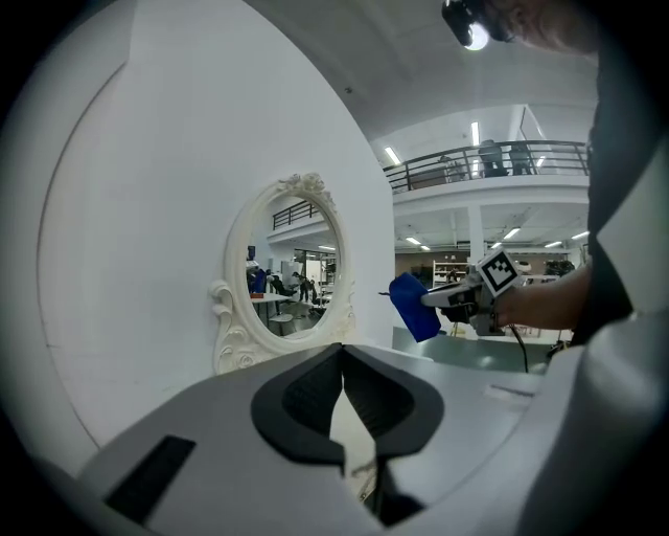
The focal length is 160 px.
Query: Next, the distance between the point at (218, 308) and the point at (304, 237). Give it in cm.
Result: 41.7 centimetres
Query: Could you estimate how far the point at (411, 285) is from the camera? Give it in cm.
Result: 33.7 centimetres
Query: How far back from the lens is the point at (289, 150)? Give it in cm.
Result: 53.5 centimetres
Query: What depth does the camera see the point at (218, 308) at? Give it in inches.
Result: 14.7 inches
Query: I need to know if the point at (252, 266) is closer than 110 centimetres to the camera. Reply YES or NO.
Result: YES
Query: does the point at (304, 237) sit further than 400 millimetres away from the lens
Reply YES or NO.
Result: YES
